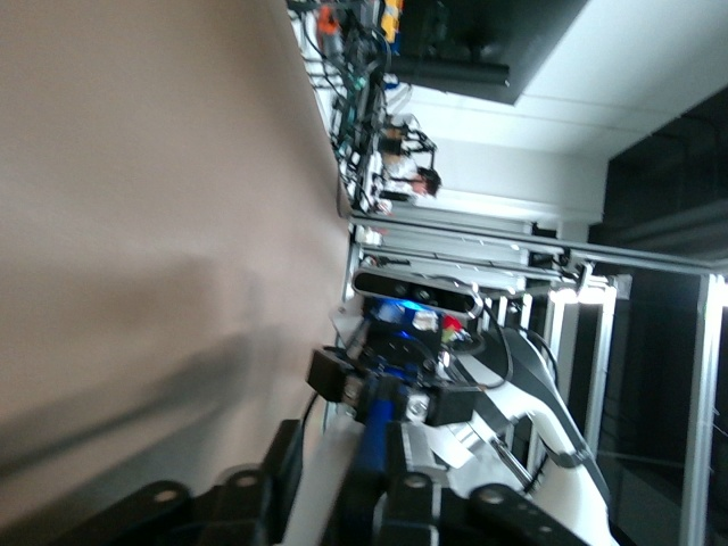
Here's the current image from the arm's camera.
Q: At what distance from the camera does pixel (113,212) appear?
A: approximately 23.1 cm
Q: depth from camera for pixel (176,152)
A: approximately 28.6 cm
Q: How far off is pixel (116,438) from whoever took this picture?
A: approximately 26.6 cm
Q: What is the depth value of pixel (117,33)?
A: approximately 21.4 cm
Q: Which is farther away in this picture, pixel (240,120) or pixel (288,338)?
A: pixel (288,338)
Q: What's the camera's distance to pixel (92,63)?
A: approximately 20.1 cm
